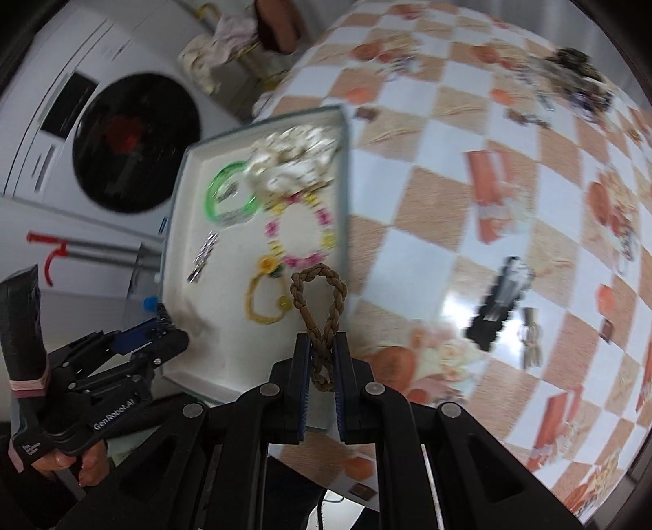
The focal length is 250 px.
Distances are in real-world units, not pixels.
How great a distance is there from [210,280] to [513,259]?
0.30m

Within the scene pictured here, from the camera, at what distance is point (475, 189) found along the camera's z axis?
7.25 inches

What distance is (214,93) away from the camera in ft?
2.11

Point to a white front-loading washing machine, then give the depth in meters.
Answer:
[135,142], 0.546 meters

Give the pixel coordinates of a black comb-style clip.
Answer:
(501, 301)

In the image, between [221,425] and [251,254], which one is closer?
[221,425]

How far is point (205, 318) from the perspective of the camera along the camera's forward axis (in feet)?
0.85

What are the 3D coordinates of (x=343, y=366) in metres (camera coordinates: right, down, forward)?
(0.009, 0.033, 0.091)

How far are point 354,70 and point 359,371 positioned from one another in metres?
0.34

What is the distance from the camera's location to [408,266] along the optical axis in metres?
0.20

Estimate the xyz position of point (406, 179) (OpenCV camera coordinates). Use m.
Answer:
(0.079, -0.089, 0.207)

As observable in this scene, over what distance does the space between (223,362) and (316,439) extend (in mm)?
126

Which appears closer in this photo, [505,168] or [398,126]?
[505,168]

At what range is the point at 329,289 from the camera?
215mm

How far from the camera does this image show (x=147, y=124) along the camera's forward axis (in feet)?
1.81

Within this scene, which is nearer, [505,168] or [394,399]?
[394,399]

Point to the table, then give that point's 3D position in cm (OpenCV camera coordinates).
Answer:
(428, 195), at (9.6, -7.3, 19.9)

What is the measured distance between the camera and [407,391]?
0.19m

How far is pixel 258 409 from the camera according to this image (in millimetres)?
65

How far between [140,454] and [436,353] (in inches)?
7.97
